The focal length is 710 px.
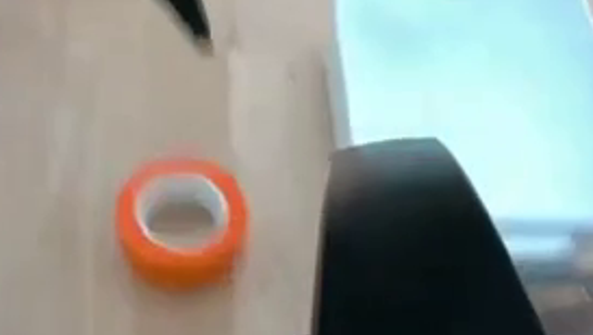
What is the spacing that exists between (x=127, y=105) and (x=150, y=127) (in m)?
0.020

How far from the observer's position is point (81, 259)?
0.345m

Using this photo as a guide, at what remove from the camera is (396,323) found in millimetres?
88

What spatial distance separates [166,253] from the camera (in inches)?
12.79

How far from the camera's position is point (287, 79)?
0.434m

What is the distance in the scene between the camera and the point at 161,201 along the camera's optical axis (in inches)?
14.04

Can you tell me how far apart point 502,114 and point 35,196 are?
9.27 inches

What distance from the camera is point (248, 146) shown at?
1.310ft

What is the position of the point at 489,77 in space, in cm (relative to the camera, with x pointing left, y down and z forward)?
(-9.9, -4.6, 35.9)

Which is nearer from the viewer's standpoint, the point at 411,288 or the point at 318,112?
the point at 411,288

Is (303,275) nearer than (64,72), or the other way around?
(303,275)

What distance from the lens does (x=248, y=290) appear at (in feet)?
1.136

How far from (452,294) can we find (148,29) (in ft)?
1.248

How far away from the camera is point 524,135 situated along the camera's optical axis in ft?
1.075

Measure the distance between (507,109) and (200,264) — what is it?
165mm

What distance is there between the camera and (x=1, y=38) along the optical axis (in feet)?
1.388

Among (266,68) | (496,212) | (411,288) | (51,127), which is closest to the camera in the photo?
(411,288)

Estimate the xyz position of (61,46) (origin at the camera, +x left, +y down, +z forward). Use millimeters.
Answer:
(134, -68, 425)

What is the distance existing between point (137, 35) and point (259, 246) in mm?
160

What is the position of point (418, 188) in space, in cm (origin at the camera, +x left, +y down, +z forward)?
(-2.1, 0.4, 12.1)

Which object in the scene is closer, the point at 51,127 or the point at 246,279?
the point at 246,279

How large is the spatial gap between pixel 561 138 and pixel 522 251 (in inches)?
2.49

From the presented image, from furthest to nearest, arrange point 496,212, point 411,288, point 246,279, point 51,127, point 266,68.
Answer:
point 266,68 → point 51,127 → point 246,279 → point 496,212 → point 411,288
